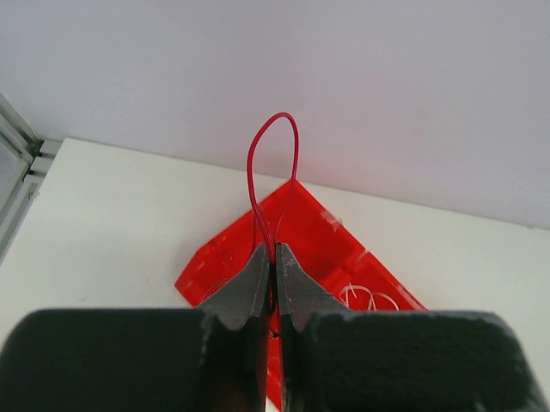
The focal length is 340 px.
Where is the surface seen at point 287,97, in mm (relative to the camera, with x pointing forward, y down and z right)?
(333, -117, 14)

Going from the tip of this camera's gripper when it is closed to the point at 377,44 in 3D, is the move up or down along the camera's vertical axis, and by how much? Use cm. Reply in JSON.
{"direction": "up", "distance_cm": 15.3}

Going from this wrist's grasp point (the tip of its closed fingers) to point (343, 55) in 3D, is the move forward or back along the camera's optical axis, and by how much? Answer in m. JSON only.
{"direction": "forward", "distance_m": 0.127}

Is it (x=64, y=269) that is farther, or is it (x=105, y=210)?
(x=105, y=210)

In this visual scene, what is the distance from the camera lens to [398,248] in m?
0.457

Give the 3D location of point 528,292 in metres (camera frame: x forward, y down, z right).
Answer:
(0.454, 0.105, 0.350)

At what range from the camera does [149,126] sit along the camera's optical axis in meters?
0.413

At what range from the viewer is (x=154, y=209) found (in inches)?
17.38

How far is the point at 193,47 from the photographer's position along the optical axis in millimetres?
291

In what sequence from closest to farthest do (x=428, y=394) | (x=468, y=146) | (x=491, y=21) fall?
(x=428, y=394) < (x=491, y=21) < (x=468, y=146)

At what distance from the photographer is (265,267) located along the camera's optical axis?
0.112m

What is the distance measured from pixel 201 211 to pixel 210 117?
5.05 inches

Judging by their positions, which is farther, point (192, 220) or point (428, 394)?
point (192, 220)

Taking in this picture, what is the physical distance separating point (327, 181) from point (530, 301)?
31.9 centimetres

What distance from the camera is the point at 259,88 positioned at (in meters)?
0.327

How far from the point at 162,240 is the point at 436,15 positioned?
0.364m

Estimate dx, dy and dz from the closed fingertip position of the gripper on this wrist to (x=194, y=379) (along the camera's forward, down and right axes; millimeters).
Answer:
(-116, -1, -6)

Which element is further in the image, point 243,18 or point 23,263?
point 23,263

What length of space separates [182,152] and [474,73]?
1.134 ft

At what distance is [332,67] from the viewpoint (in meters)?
0.289

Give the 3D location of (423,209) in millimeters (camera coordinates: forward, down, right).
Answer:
(486, -8, 218)

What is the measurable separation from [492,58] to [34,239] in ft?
1.684

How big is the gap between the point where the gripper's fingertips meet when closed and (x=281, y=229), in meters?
0.290

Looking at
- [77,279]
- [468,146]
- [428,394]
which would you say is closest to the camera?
[428,394]

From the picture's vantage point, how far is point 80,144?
1.531ft

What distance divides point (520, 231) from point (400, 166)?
0.243m

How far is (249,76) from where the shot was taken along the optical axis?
315 mm
